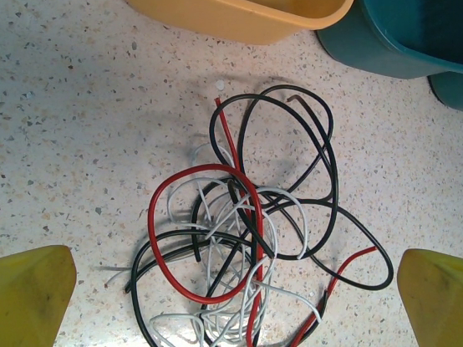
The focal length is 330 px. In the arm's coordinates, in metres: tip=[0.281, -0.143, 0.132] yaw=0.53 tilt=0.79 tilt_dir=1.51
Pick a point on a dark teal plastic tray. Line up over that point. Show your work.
Dark teal plastic tray: pixel (417, 21)
Where the gripper would land: (153, 233)
Offset right in the picture ~ 0.273 m
Offset up in the picture ~ 0.201 m
Picture right, in the arm's axes = (cos(yaw), sin(yaw)) = (cos(0.53), sin(0.53)) = (0.863, 0.506)
Picture up, in the arm's axes = (-sin(yaw), cos(yaw)) = (-0.506, 0.863)
Move = offset right * picture right + offset up * picture up = 0.273 * (0.863, 0.506) + 0.201 * (-0.506, 0.863) = (0.134, 0.312) m
Target = tip + move = (0.281, -0.143) + (0.134, 0.312) = (0.415, 0.169) m
Length of the move = sqrt(0.134**2 + 0.312**2) = 0.340 m
Lined up to begin with (within 0.02 m)? 0.340 >= 0.02, so no
